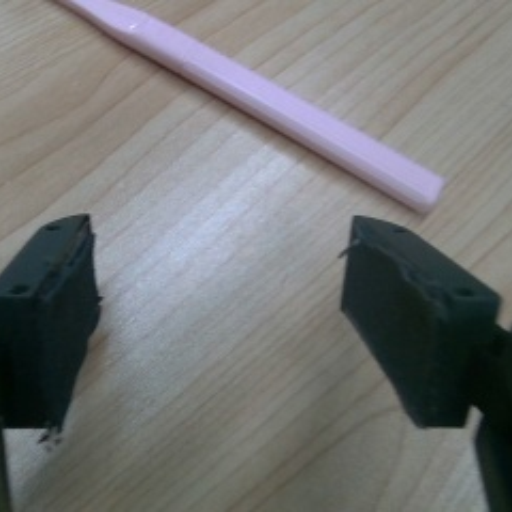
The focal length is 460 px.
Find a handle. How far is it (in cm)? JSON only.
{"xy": [274, 101], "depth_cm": 14.2}
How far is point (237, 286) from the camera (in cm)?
12.2
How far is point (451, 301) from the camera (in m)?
0.07
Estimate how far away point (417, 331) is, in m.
0.08
